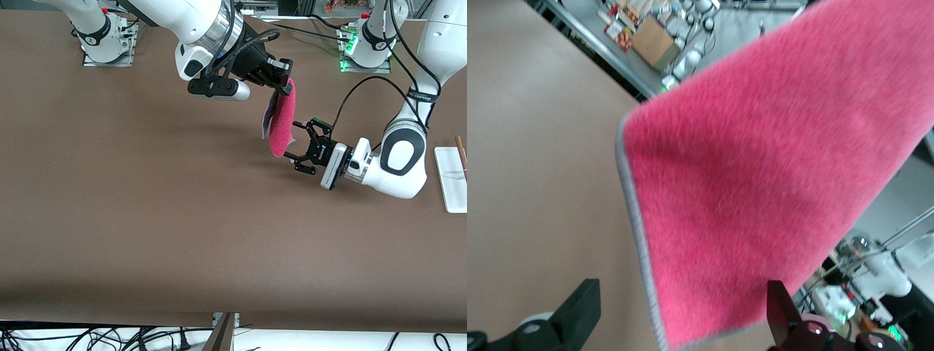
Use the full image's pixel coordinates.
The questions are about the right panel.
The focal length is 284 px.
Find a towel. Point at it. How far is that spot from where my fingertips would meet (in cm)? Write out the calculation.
Where the fingertips would meet: pixel (685, 285), depth ~ 16.4 cm
Towel: pixel (773, 175), depth ~ 13.2 cm
Ahead = object depth - fingertip depth = 13.2 - 16.4 = -3.2 cm
Right of the fingertips ~ 4.4 cm
Down from the fingertips ~ -6.3 cm
Straight-line distance = sqrt(ahead**2 + right**2 + down**2) = sqrt((-3.2)**2 + 4.4**2 + (-6.3)**2) = 8.3 cm
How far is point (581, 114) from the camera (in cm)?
80.9
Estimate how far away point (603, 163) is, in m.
0.71
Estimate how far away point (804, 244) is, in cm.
14.4
